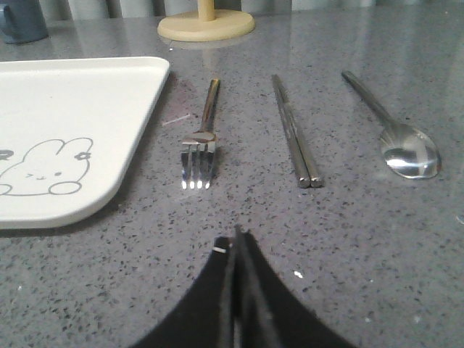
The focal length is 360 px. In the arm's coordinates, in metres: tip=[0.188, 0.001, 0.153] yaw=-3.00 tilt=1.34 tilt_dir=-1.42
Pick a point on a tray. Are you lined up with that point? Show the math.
Tray: at (75, 115)
Going straight down, the gripper lands at: (248, 344)
Gap right in the picture ≈ -0.142 m
Gap up in the picture ≈ 0.209 m
Picture right, in the arm's axes = (cos(yaw), sin(yaw)) = (cos(-3.00), sin(-3.00)) = (-0.990, -0.141)
Picture up, in the arm's axes = (-sin(yaw), cos(yaw)) = (0.141, -0.990)
Move = gap right * picture right + gap up * picture up = -0.142 * (-0.990, -0.141) + 0.209 * (0.141, -0.990) = (0.170, -0.187) m
Goal = tip + move = (0.188, 0.001) + (0.170, -0.187) = (0.358, -0.186) m
Distance to move = sqrt(0.170^2 + (-0.187)^2) = 0.253 m
Lined up (within 0.02 m)? 0.253 >= 0.02, so no
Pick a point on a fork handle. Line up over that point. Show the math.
Fork handle: at (208, 112)
Going straight down, the gripper lands at: (248, 344)
Gap right in the picture ≈ -0.023 m
Gap up in the picture ≈ 0.198 m
Picture right, in the arm's axes = (cos(yaw), sin(yaw)) = (cos(-3.00), sin(-3.00)) = (-0.990, -0.141)
Picture up, in the arm's axes = (-sin(yaw), cos(yaw)) = (0.141, -0.990)
Move = gap right * picture right + gap up * picture up = -0.023 * (-0.990, -0.141) + 0.198 * (0.141, -0.990) = (0.051, -0.193) m
Goal = tip + move = (0.188, 0.001) + (0.051, -0.193) = (0.239, -0.192) m
Distance to move = sqrt(0.051^2 + (-0.193)^2) = 0.200 m
Already lined up (within 0.02 m)? 0.200 >= 0.02, so no
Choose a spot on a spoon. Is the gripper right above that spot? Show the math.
Spoon: at (409, 152)
Going straight down, the gripper lands at: (248, 344)
Gap right in the picture ≈ 0.115 m
Gap up in the picture ≈ 0.126 m
Picture right, in the arm's axes = (cos(yaw), sin(yaw)) = (cos(-3.00), sin(-3.00)) = (-0.990, -0.141)
Picture up, in the arm's axes = (-sin(yaw), cos(yaw)) = (0.141, -0.990)
Move = gap right * picture right + gap up * picture up = 0.115 * (-0.990, -0.141) + 0.126 * (0.141, -0.990) = (-0.096, -0.141) m
Goal = tip + move = (0.188, 0.001) + (-0.096, -0.141) = (0.092, -0.140) m
Distance to move = sqrt((-0.096)^2 + (-0.141)^2) = 0.171 m
Lined up (within 0.02 m)? 0.171 >= 0.02, so no
